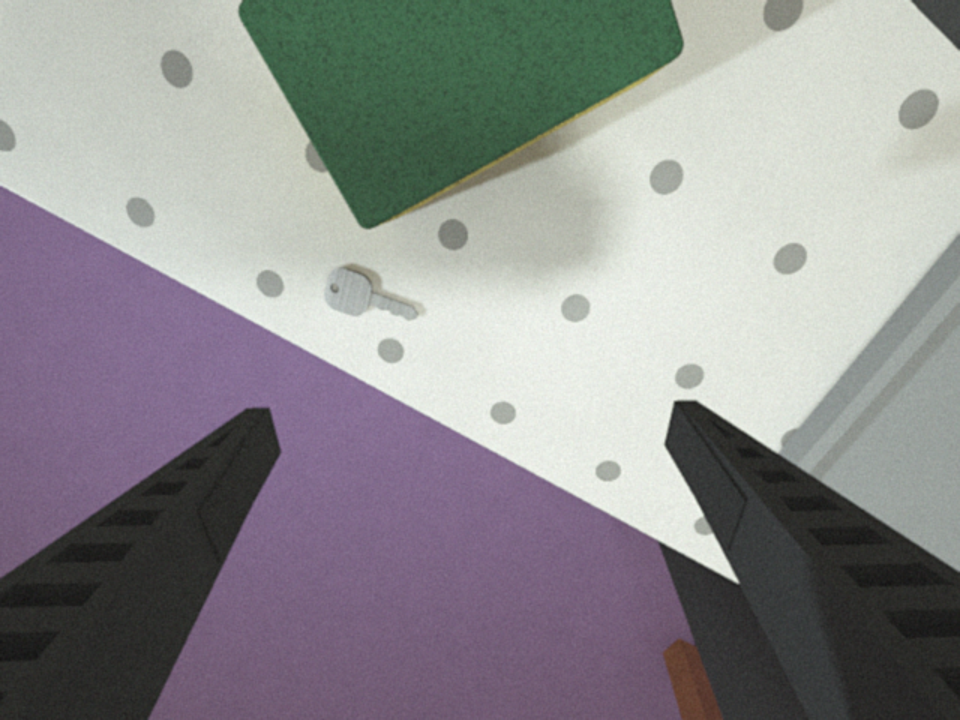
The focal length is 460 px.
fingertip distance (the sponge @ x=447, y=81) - 10 cm
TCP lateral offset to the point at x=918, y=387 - Right 18 cm
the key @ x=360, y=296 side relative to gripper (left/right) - Left
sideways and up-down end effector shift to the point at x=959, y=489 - Right 22 cm, down 9 cm
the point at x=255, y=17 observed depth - 13 cm
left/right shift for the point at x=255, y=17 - Left 6 cm
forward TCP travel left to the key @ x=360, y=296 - 10 cm
